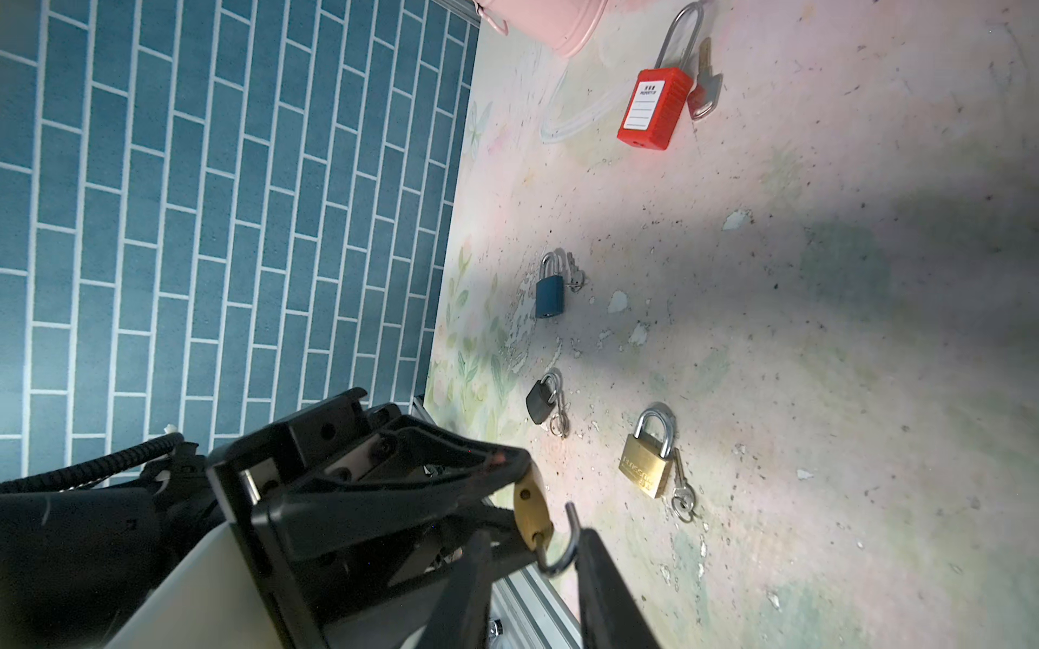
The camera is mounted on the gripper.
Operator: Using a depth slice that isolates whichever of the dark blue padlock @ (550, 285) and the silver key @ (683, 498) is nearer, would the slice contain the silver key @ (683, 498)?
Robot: Yes
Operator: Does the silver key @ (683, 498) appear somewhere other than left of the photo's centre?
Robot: Yes
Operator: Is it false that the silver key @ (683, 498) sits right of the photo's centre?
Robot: No
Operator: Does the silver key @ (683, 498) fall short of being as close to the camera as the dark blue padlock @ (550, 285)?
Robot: No
